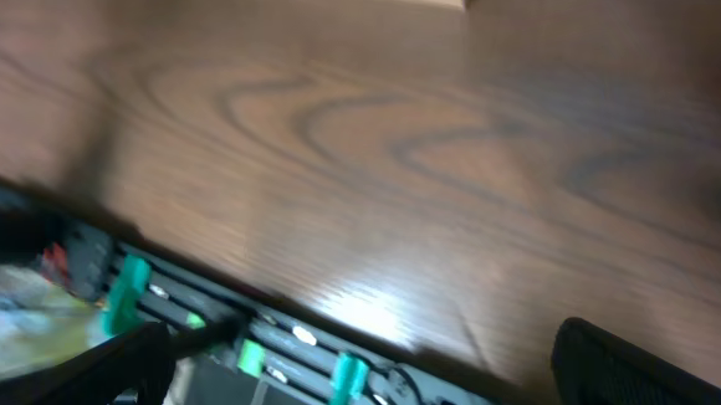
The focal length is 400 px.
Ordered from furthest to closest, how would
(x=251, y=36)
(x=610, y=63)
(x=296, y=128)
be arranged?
(x=251, y=36)
(x=296, y=128)
(x=610, y=63)

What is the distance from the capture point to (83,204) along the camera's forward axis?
1.470 feet

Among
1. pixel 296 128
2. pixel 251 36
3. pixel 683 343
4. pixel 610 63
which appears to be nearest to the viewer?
pixel 683 343

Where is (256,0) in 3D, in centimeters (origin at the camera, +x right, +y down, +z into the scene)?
(-10.6, -20.7, 41.1)

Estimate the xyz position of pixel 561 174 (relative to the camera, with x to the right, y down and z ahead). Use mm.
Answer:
(154, -21, 308)

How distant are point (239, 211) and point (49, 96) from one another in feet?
1.030

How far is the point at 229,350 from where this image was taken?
1.130ft

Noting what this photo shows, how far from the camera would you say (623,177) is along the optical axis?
0.969 ft

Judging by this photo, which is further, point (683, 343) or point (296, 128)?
point (296, 128)

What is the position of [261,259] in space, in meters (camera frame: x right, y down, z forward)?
(-0.092, 0.053, 0.375)

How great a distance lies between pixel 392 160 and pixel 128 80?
0.322m

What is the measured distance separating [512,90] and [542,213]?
4.02 inches

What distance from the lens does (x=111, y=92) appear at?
0.456m

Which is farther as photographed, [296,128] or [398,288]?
[296,128]

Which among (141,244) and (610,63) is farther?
(141,244)

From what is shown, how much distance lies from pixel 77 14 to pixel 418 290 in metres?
0.522

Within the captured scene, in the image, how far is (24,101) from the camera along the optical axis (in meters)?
0.498

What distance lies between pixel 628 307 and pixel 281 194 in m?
0.291

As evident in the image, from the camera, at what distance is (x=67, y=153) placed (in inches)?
18.29

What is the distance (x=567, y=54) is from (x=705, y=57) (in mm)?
91

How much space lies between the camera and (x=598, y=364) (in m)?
0.077

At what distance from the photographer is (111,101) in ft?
1.492

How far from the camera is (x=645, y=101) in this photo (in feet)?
0.973
